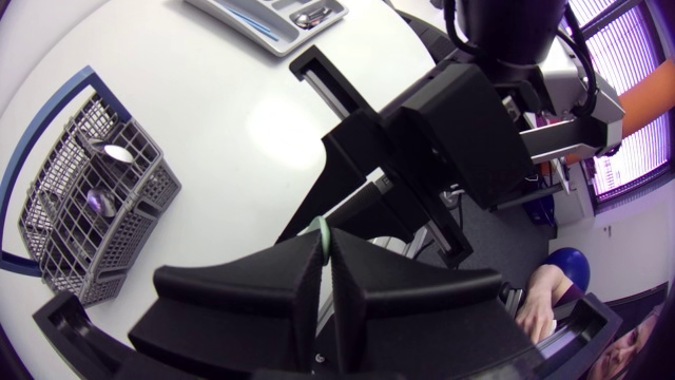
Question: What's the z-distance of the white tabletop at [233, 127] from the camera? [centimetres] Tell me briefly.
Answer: The white tabletop at [233, 127] lies at roughly 35.0cm from the camera.

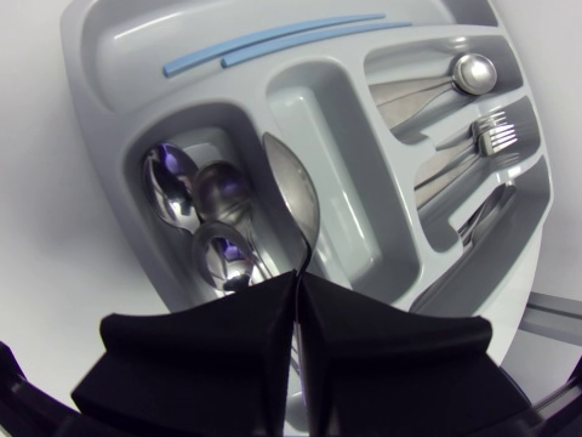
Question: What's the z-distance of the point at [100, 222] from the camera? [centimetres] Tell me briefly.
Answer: The point at [100, 222] lies at roughly 12.0cm from the camera.

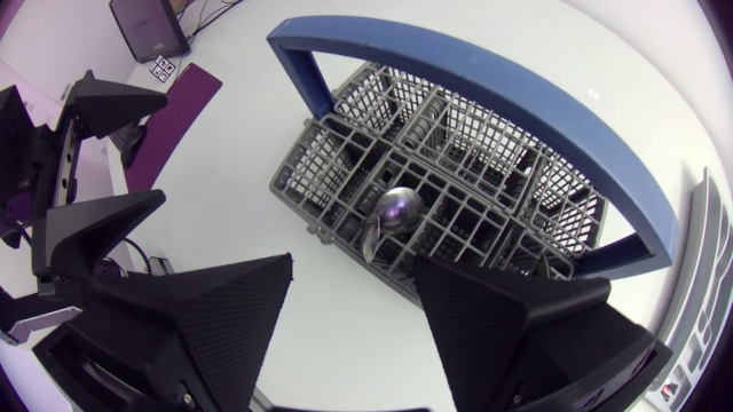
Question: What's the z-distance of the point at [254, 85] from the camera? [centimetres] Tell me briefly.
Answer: The point at [254, 85] lies at roughly 41.5cm from the camera.

